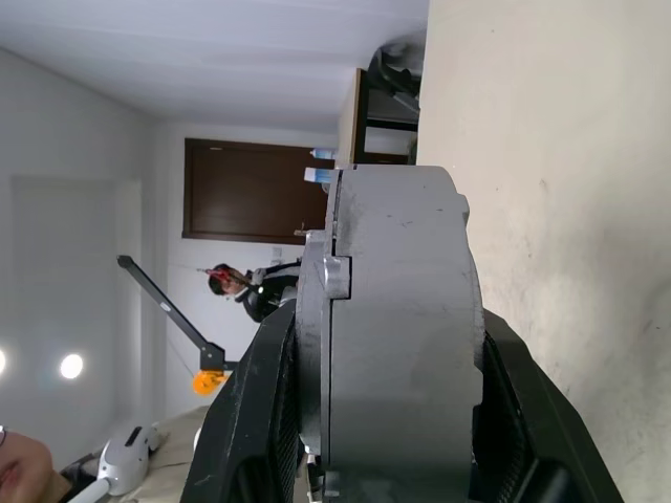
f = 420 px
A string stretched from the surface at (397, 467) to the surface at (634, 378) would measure 0.178m.
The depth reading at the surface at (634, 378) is 0.190m.
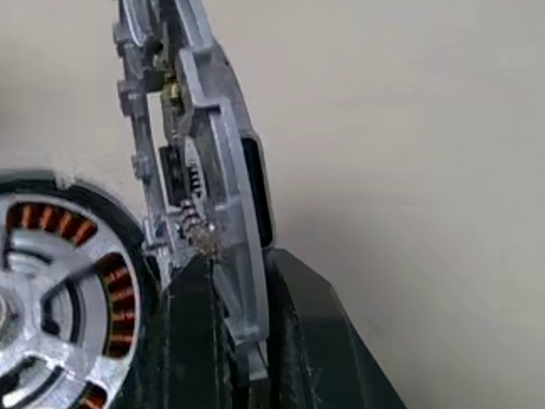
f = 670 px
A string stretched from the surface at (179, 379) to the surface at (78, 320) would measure 0.086m.
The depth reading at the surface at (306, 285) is 0.085m.
